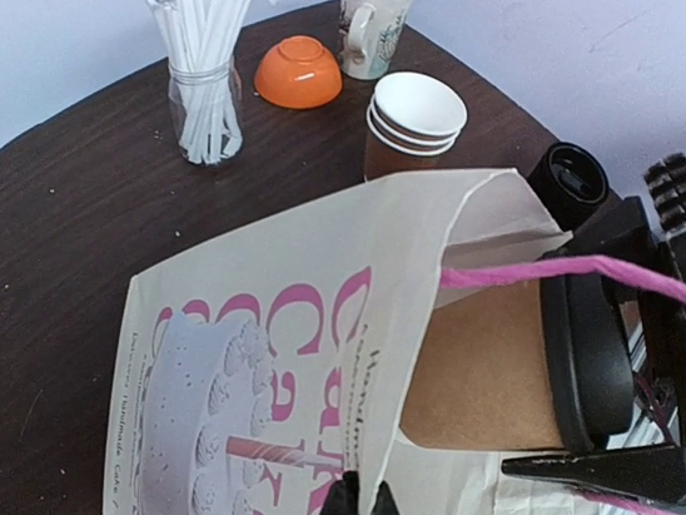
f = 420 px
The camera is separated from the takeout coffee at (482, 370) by 14.7cm.
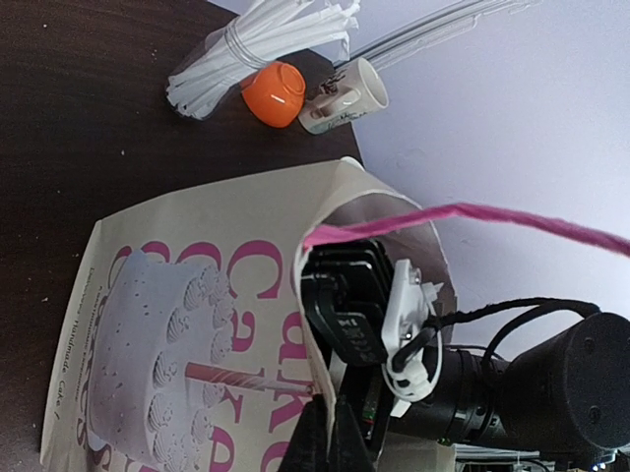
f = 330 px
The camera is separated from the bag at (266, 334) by 12.3cm.
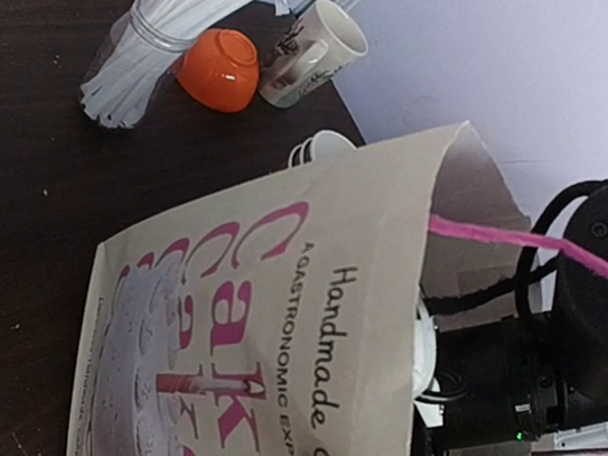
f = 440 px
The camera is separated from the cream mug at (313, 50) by 46.5cm.
